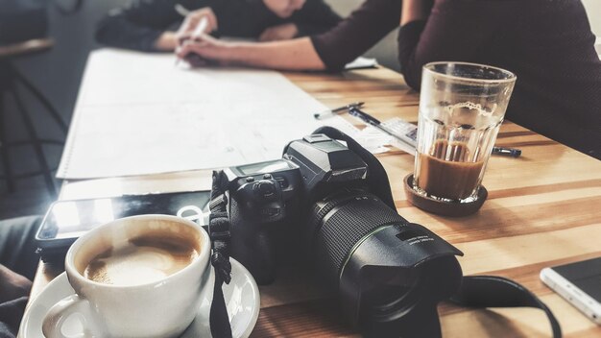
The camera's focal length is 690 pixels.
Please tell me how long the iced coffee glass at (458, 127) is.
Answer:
about 14.6 centimetres
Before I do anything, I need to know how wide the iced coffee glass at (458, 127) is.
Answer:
about 8.2 centimetres
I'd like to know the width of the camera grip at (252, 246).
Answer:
about 3.9 centimetres
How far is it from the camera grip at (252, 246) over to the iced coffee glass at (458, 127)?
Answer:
about 27.4 centimetres
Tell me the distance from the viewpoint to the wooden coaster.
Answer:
about 70.1 centimetres
